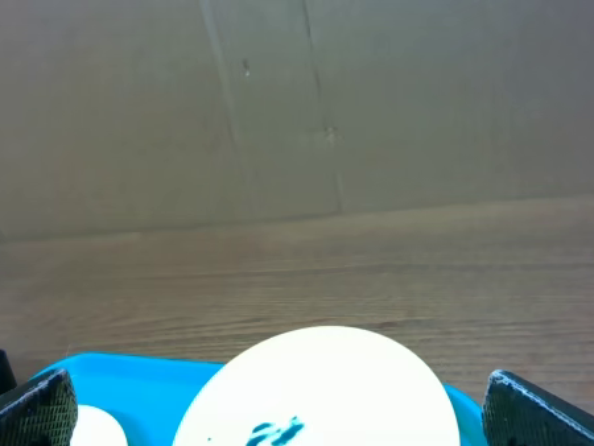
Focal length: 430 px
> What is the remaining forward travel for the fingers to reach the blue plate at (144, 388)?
That'd be 22.8 centimetres.
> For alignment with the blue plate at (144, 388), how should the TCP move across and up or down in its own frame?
You'd move 12.5 centimetres to the left and 22.2 centimetres down.
